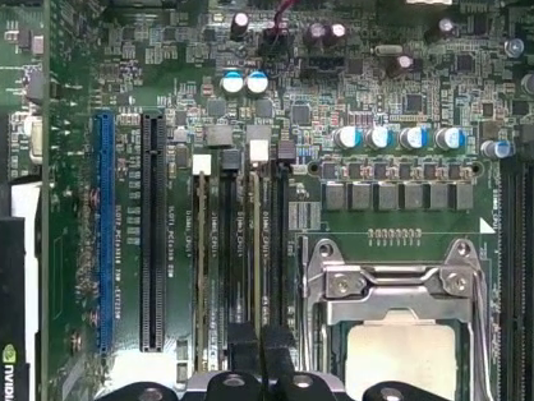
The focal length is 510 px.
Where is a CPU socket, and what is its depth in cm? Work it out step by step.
Position in the image: (394, 351)
Edges: (300, 325), (488, 327)
Apparent size = √((488 − 300)² + (327 − 325)²) = 188 px
Real size ≈ 7.4 cm
Depth = focal length × real size ÷ apparent size = 510 × 7.4 ÷ 188 = 20.1 cm
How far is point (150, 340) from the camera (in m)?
0.193
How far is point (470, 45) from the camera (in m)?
0.205
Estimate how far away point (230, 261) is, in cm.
19.7
